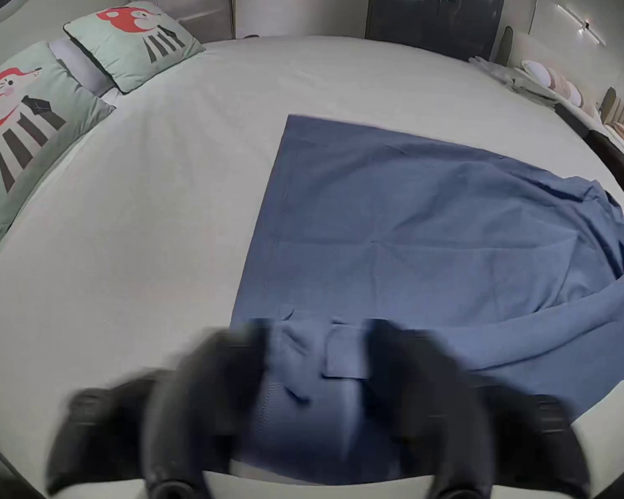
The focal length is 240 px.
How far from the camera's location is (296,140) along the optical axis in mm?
237

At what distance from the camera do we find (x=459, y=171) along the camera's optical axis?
0.691 feet

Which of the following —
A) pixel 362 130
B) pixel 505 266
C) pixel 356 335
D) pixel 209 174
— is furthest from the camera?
pixel 362 130

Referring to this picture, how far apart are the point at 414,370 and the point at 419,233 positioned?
0.128 m

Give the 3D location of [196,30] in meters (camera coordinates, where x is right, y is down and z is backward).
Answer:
(-0.946, -1.653, -1.140)

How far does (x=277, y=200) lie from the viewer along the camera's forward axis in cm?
19.1

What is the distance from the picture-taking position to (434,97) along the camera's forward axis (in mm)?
335

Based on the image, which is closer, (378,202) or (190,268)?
(190,268)

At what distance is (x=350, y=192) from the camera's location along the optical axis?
19.5 centimetres

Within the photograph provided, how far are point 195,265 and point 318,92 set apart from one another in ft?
1.034

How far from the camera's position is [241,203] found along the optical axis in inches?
7.53

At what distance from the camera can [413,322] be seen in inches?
5.40

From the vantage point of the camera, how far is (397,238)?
0.560 feet

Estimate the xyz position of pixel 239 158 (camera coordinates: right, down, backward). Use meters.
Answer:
(-0.075, -0.092, -0.223)

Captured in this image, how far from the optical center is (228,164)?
0.219 m

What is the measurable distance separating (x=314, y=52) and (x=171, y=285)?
665 mm

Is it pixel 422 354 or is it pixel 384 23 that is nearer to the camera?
pixel 422 354

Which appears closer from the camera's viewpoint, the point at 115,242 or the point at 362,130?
the point at 115,242

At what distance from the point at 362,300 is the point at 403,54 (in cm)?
82.8

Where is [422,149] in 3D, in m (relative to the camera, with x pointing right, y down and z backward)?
(0.125, -0.111, -0.232)

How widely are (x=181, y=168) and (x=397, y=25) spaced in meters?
2.626

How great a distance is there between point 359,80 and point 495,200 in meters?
0.329

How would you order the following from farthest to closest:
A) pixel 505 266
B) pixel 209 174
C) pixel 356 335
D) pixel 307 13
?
pixel 307 13, pixel 209 174, pixel 505 266, pixel 356 335
